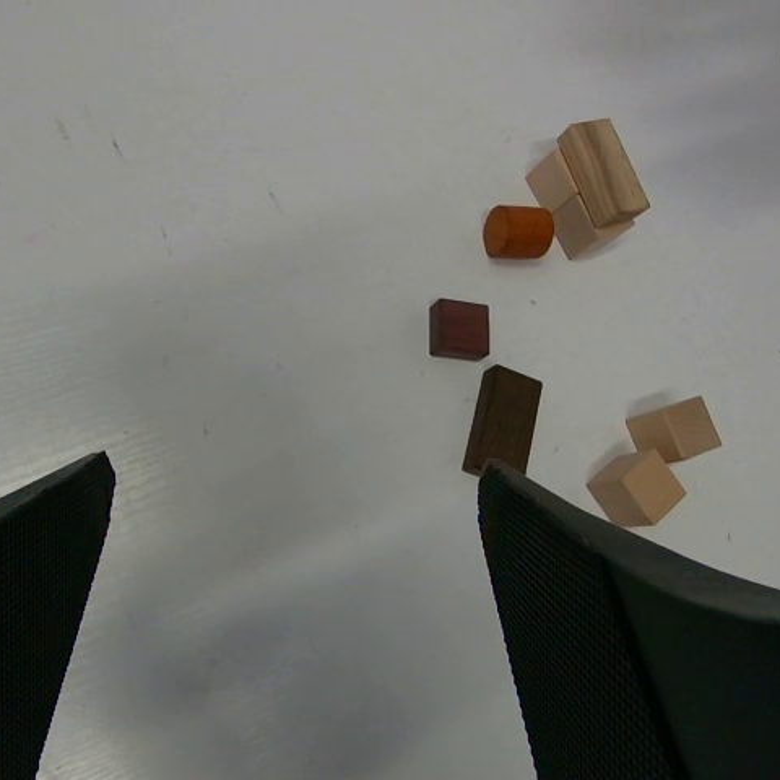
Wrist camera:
From the dark block @ (507, 398) to the dark red cube @ (457, 320): what is the 3D move in camera-relative left/right, up/down and forward/back?
2.6 centimeters left, 4.2 centimeters up and 0.3 centimeters forward
Is the gripper opening of 1 centimeter too narrow to fit around the dark red cube @ (457, 320)?
yes
If the orange cylinder were slid to the dark block @ (507, 398), which way would it move in the image, down or up?
down
is the orange cylinder less than 2 centimeters across
no
